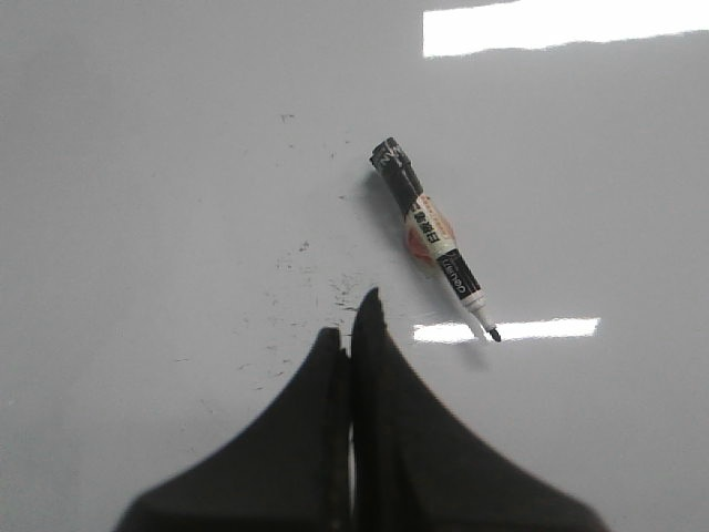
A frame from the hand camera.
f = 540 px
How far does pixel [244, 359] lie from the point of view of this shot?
It's 33.6cm away.
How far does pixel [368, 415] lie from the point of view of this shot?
It's 9.0cm away.
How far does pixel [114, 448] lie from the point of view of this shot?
It's 32.8cm away.
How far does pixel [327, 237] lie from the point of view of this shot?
It's 35.1cm away.
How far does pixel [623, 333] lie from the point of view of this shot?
It's 33.2cm away.
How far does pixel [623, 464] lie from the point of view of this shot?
It's 31.4cm away.
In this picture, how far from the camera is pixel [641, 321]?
The camera is 33.3cm from pixel [641, 321].
